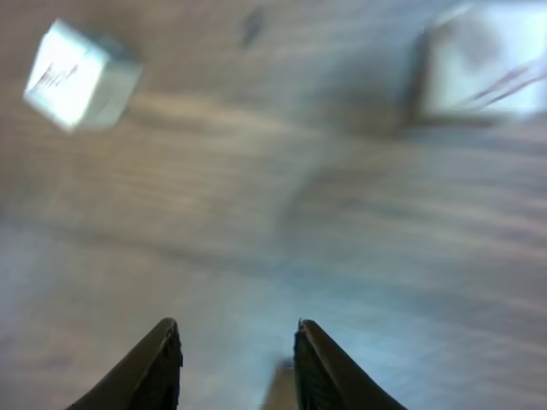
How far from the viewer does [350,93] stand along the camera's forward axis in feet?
0.494

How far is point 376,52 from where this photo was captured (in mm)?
145

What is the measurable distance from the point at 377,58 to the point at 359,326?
11.2 centimetres

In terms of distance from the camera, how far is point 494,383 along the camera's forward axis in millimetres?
162

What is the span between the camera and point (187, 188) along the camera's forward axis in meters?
0.177

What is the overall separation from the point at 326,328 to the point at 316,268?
0.096 ft

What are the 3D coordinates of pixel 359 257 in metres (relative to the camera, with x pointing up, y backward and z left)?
(-0.022, -0.164, -0.036)

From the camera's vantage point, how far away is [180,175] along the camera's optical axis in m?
0.176

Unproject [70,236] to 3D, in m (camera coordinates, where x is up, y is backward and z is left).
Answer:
(-0.018, -0.202, 0.115)

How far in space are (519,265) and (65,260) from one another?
0.220 meters

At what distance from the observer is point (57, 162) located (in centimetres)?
19.3

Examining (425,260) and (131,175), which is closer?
(425,260)

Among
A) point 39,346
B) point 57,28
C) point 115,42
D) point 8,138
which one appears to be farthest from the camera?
point 39,346

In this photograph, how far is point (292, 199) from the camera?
0.166m

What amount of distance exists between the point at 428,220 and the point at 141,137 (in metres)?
0.132

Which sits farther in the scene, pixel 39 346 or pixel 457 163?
pixel 39 346

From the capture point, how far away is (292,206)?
16.6 cm

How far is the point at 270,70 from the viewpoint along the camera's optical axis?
156mm

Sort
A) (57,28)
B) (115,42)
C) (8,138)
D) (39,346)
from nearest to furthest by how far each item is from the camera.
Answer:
(57,28), (115,42), (8,138), (39,346)

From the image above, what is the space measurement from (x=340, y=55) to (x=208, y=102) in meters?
0.059

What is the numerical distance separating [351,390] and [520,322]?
0.410 feet

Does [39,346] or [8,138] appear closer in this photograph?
[8,138]

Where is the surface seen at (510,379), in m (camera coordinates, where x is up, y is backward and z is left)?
(-0.070, -0.160, -0.094)
